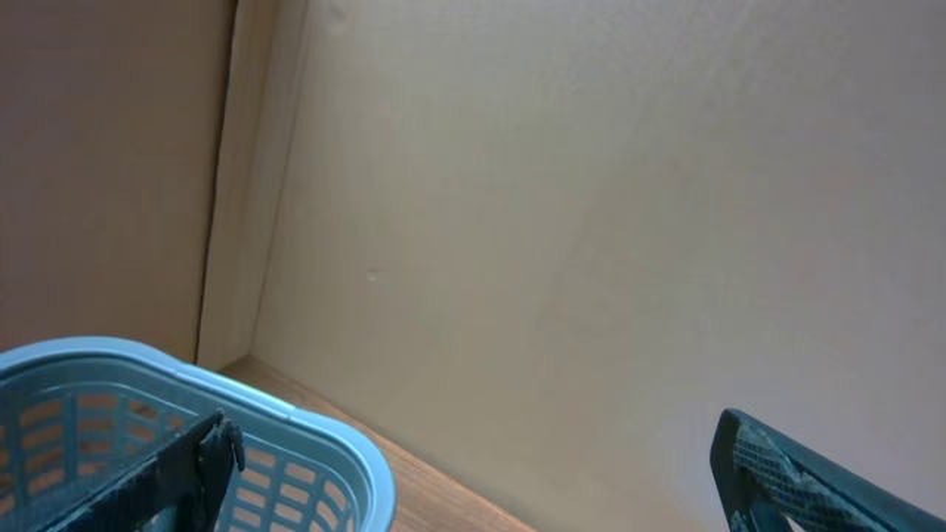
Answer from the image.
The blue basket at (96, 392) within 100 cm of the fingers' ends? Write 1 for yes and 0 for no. 1
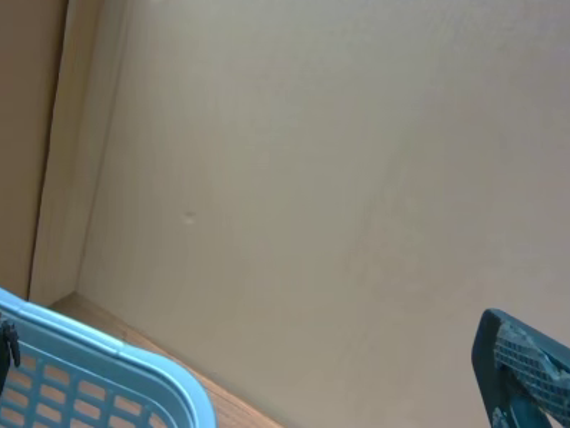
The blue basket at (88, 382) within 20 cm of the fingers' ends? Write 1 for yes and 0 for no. 0
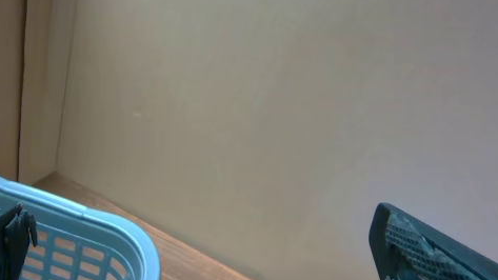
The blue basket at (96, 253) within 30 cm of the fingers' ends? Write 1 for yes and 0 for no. 0
